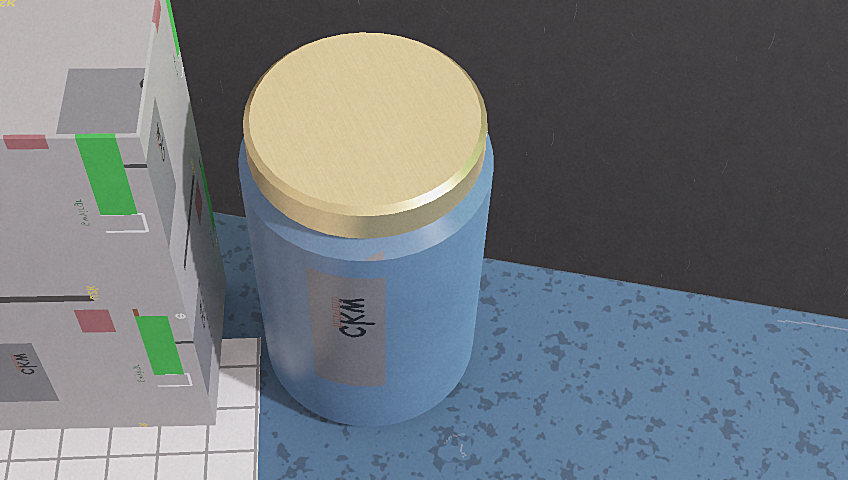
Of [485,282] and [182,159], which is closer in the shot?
[182,159]

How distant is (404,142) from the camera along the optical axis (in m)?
0.344

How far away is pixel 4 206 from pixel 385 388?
149mm

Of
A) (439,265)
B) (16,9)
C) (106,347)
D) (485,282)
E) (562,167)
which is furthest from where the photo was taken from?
(562,167)

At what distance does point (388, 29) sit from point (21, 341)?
1.320ft

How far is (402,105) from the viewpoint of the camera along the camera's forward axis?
13.89 inches

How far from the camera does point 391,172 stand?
0.337m

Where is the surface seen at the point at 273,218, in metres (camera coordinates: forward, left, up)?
(0.348, 0.046, 0.007)

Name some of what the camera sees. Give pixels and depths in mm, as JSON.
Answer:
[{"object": "jar", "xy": [367, 222], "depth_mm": 333}]

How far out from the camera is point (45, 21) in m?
0.322

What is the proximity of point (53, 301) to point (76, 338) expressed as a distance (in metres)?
0.023

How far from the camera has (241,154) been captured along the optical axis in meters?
0.365

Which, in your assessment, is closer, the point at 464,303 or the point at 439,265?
the point at 439,265

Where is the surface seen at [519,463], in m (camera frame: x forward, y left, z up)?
(0.430, -0.036, -0.083)

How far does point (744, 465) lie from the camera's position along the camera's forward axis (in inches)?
17.01

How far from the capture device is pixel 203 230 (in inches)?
16.13

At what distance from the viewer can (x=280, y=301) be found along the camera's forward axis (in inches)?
15.04

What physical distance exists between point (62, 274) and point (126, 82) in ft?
0.236
